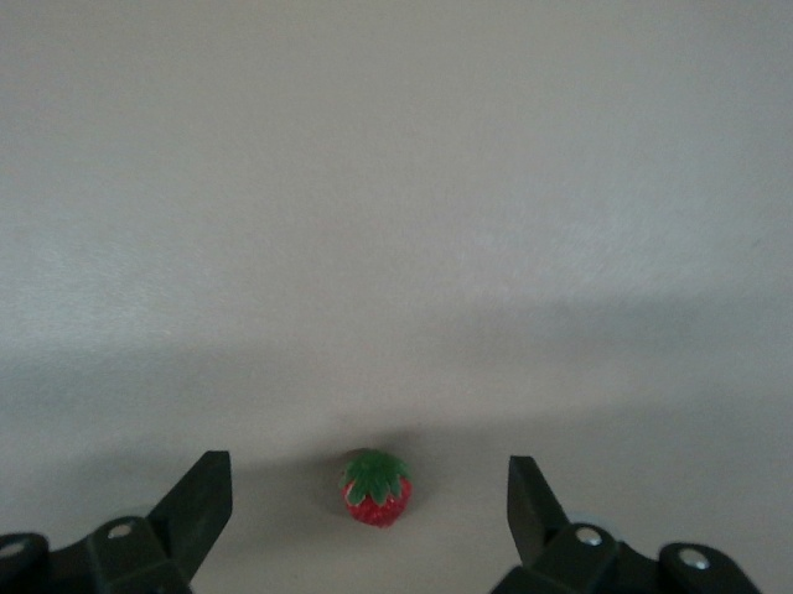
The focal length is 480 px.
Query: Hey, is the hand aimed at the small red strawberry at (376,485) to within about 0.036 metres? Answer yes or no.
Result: Yes.
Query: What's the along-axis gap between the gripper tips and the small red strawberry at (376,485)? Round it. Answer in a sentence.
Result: Counting only the direction the gripper points, the small red strawberry at (376,485) is ahead of the jaw tips by 0.04 metres.
